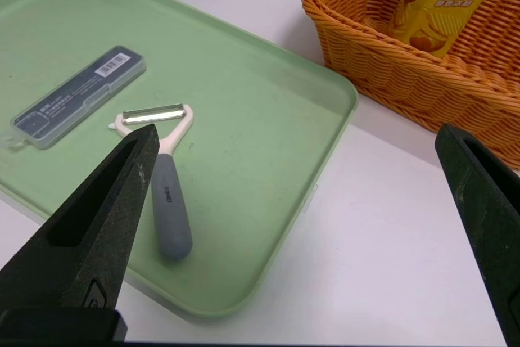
<question>Determine the physical width of the case. (Unit: millimetres)</question>
<answer>37 mm</answer>
<question>How long would the case be if I held it up to a ruler in millimetres?</question>
<answer>124 mm</answer>
<question>What is the distance between the camera and the orange basket in millimetres?</question>
<answer>325 mm</answer>
<question>Pick the nearer of the case and the peeler.</question>
<answer>the peeler</answer>
